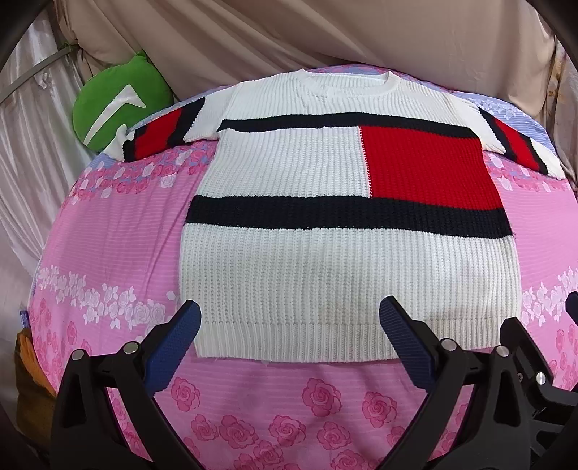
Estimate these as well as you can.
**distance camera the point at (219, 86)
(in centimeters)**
Roughly 50.1 centimeters.

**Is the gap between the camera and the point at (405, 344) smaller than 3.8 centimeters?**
no

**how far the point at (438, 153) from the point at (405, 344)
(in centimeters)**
Estimated: 30.8 centimeters.

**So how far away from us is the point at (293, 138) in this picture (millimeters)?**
309 millimeters, roughly.

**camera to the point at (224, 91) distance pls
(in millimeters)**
Estimated at 392 millimeters.

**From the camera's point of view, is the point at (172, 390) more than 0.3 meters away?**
no

